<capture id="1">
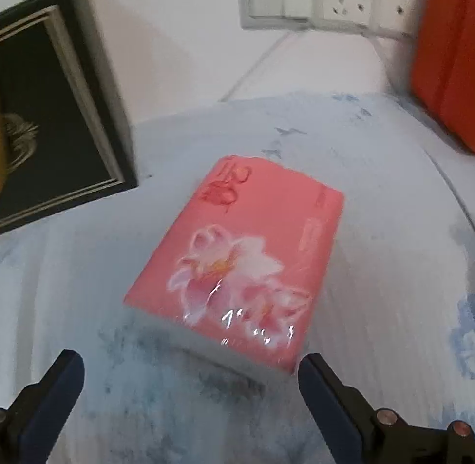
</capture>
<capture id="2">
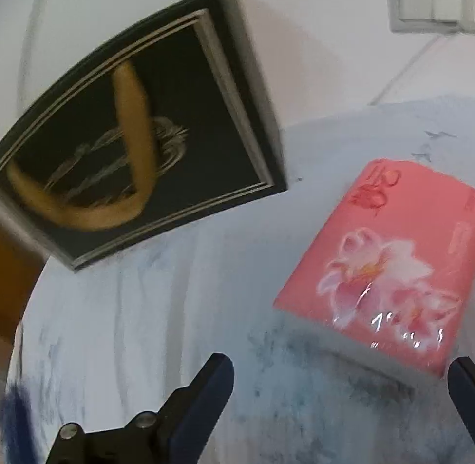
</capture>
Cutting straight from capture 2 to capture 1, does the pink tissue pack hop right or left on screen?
left
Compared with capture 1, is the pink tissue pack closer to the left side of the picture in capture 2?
no
